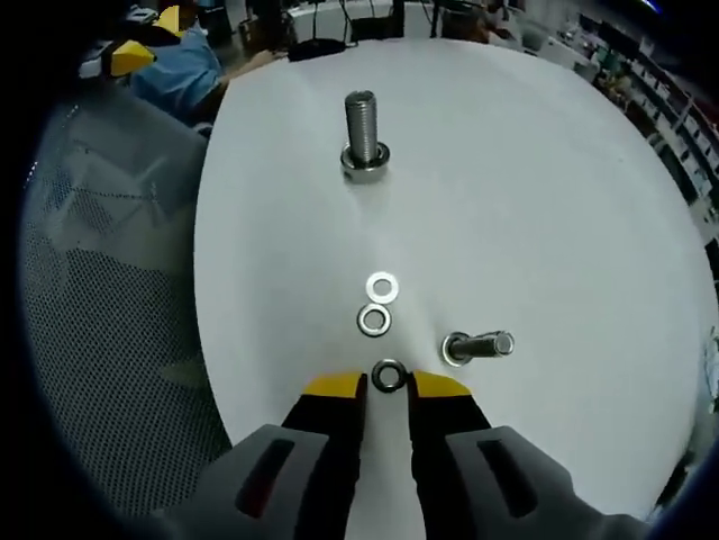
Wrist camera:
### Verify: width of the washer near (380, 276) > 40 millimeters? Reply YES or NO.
NO

